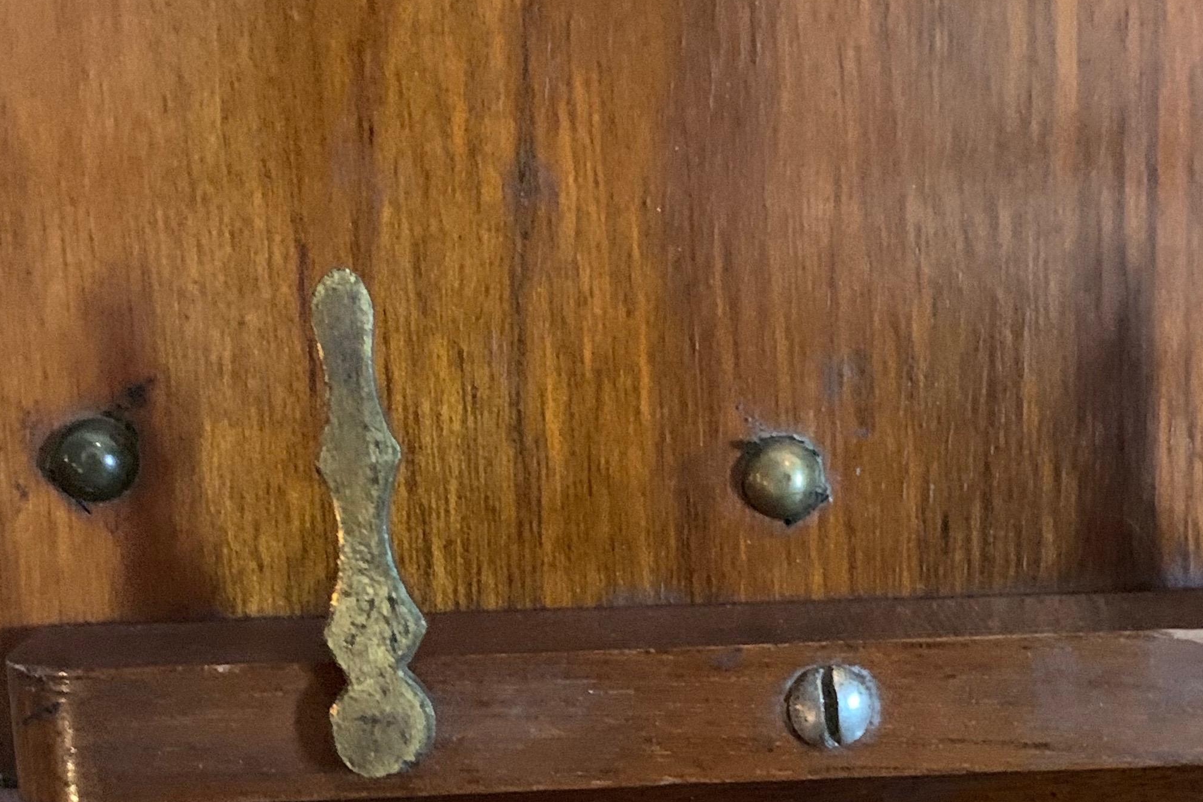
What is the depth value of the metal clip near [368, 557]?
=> 0.27 m.
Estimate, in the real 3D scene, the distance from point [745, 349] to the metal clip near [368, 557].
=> 0.05 m.
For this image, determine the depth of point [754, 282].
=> 0.29 m.
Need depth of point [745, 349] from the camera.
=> 0.29 m.
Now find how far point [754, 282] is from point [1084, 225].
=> 0.04 m.
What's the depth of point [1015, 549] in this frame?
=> 0.30 m.
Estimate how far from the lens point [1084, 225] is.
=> 0.29 m.
